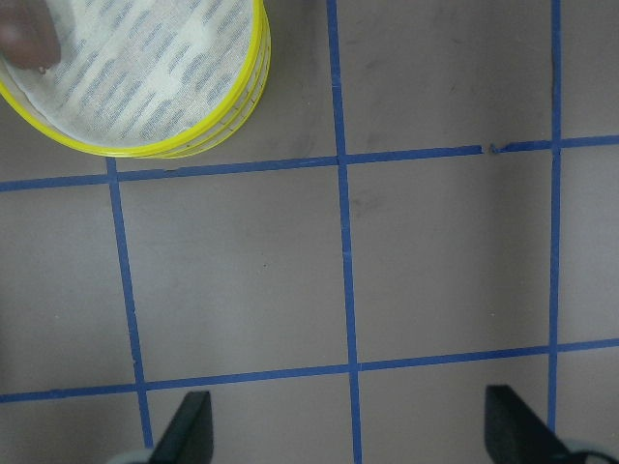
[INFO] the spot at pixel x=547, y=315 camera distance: 0.524 m.
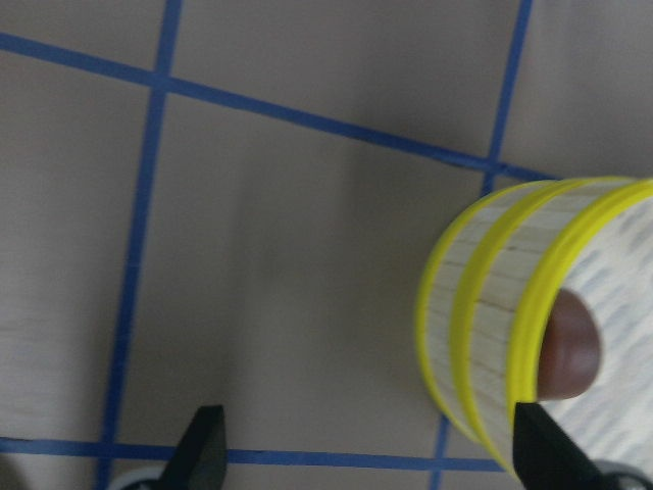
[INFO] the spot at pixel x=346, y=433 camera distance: 0.349 m.
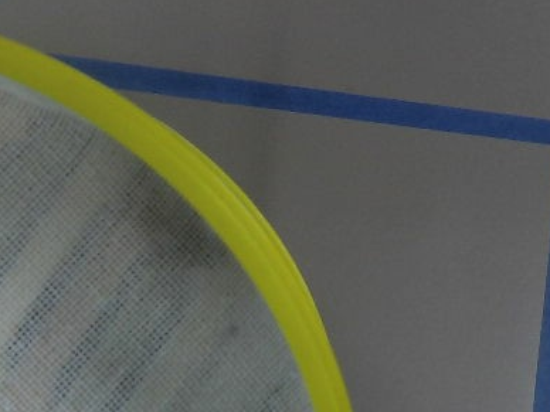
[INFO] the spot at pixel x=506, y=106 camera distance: 0.262 m.
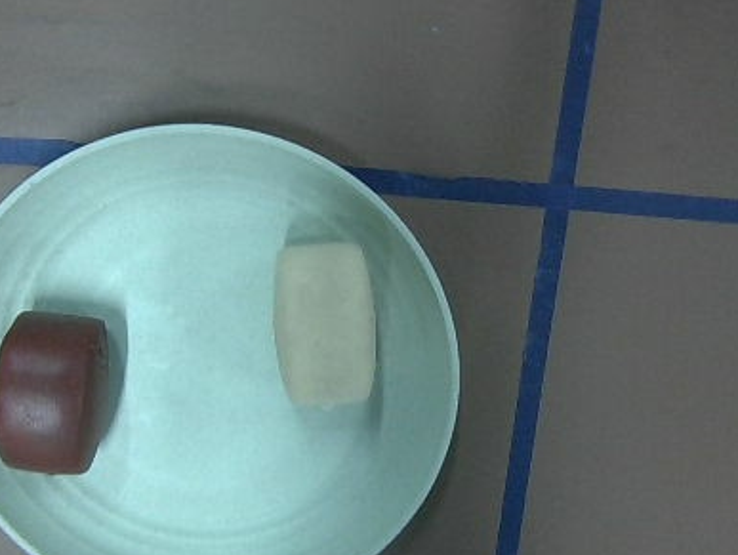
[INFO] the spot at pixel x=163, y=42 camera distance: 0.334 m.
